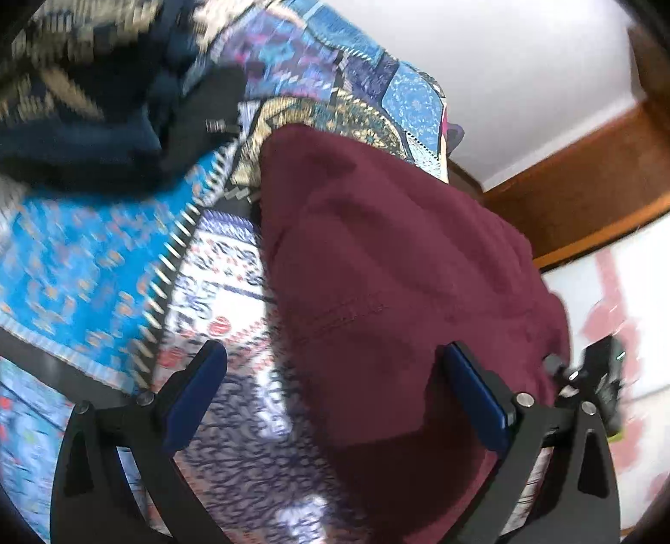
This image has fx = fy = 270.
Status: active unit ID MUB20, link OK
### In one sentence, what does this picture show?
A gripper with two dark jaws is positioned around a maroon piece of cloth lying on a colourful patchwork cover.

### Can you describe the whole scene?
A maroon piece of fabric lies on a patchwork cover with blue, white and purple patterns, and the jaws of a black gripper reach in from the bottom. Dark fabric with lighter markings is bunched up at the top left. A white surface and brown wood are visible at the top right, with a white and pinkish surface below them.

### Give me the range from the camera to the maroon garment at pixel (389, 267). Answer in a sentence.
It's about 5.1 in away.

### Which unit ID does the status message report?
MUB20

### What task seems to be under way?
Picking up or folding clothes

